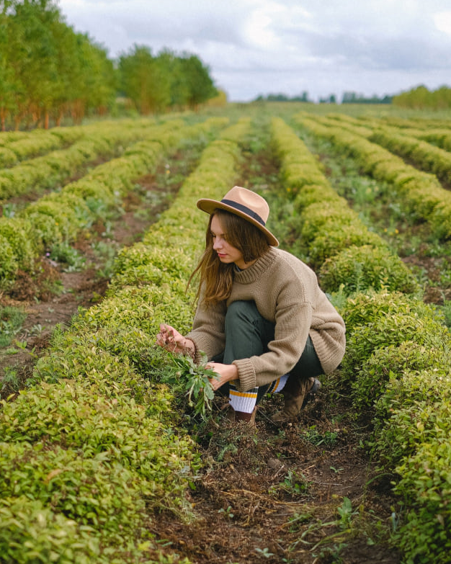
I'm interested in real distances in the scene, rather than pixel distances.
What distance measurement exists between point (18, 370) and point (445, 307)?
432 centimetres

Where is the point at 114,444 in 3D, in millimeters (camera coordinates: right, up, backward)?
(-556, -809, -2411)

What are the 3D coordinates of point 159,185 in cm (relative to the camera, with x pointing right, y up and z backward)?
(-187, 273, -1370)

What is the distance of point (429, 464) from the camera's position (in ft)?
7.29

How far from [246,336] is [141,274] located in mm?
2139

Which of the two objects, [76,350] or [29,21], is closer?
[76,350]

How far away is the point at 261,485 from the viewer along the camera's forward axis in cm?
292

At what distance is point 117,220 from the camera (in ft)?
33.3

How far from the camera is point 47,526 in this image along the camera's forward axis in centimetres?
179

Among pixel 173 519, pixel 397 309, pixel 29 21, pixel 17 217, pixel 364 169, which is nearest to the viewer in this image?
pixel 173 519

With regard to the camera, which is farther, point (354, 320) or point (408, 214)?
point (408, 214)

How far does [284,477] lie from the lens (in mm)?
3018

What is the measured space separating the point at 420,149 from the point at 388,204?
22.8 feet

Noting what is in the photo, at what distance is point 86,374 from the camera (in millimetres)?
3040

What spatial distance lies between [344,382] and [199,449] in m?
1.46

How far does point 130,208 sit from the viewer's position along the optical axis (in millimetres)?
11107

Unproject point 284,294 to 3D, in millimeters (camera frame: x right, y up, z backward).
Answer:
(362, -80, -2975)

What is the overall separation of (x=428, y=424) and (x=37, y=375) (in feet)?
7.65

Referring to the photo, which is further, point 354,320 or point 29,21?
point 29,21

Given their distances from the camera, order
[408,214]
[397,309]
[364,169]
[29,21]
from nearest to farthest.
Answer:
[397,309]
[408,214]
[364,169]
[29,21]

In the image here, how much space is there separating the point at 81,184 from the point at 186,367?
814 centimetres

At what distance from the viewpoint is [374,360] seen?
342 cm

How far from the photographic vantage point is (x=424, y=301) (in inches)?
233
